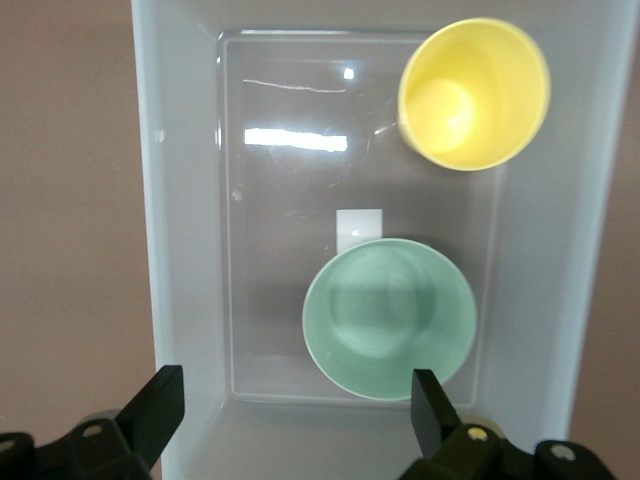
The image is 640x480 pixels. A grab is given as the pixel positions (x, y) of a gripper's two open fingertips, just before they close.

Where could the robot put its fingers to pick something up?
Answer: [[347, 398], [359, 338]]

